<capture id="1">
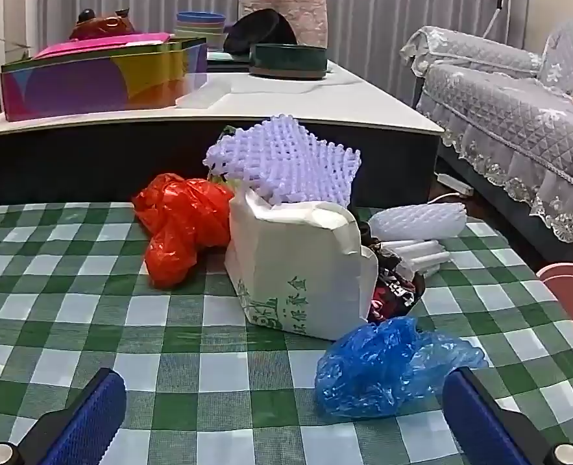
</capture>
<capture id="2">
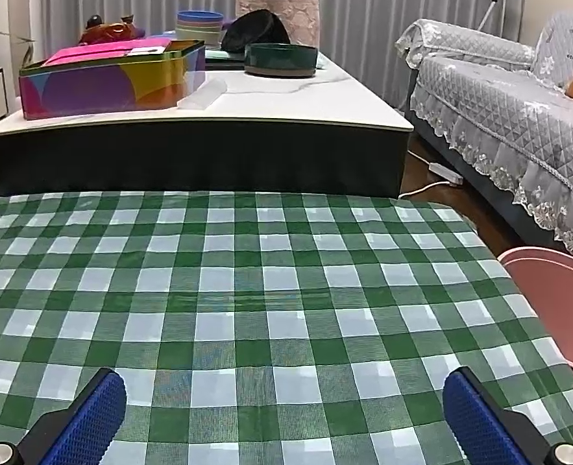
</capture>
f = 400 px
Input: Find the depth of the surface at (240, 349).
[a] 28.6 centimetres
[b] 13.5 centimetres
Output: [a] 28.6 centimetres
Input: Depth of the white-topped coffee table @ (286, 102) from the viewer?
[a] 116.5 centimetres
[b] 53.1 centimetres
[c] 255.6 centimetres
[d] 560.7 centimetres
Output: [b] 53.1 centimetres
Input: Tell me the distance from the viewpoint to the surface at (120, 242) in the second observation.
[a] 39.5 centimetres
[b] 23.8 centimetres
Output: [a] 39.5 centimetres
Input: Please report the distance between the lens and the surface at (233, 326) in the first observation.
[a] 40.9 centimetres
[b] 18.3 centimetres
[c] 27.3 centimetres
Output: [c] 27.3 centimetres
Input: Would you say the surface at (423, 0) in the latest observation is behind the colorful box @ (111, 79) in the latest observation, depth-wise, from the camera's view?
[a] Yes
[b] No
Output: [a] Yes
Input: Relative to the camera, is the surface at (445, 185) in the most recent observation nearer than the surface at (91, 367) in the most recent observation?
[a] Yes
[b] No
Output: [b] No
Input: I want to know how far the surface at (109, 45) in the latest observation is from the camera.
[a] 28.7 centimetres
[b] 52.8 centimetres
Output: [b] 52.8 centimetres
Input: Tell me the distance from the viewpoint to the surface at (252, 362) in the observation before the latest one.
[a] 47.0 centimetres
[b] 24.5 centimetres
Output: [b] 24.5 centimetres
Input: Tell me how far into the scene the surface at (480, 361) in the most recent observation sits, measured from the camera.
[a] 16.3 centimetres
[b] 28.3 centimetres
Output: [b] 28.3 centimetres
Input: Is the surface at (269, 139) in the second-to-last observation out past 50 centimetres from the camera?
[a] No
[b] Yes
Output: [a] No
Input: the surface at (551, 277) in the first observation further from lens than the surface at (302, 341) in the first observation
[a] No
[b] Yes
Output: [b] Yes
